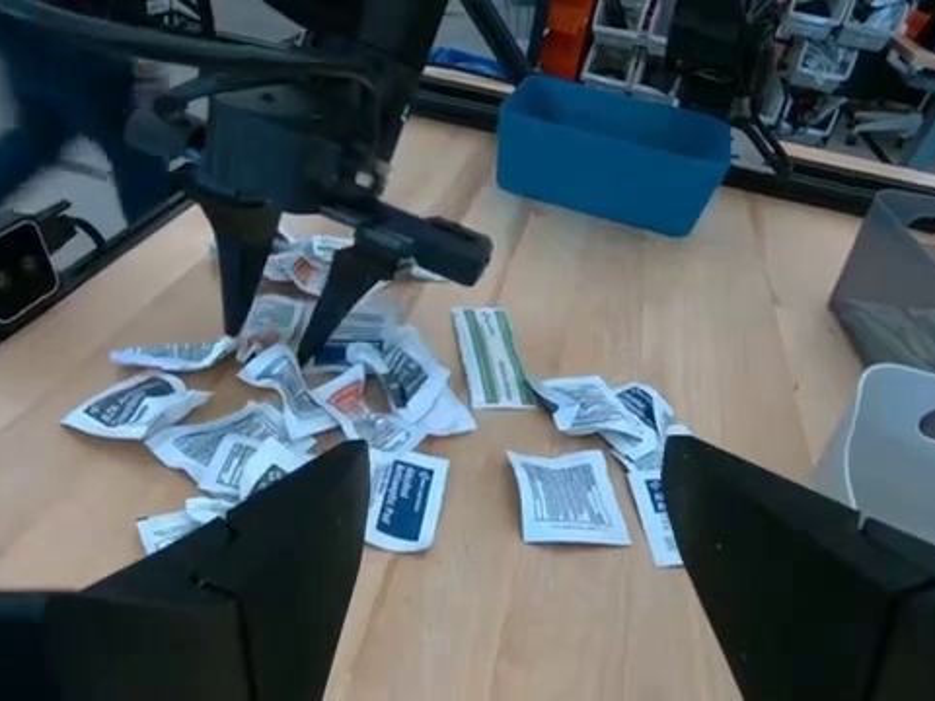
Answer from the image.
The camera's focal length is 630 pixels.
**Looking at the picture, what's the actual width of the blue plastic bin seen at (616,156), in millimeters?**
Best guess: 175mm.

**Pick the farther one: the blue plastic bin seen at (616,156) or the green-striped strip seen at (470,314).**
It's the blue plastic bin.

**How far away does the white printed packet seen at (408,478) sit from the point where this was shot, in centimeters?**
It's 28.5cm away.

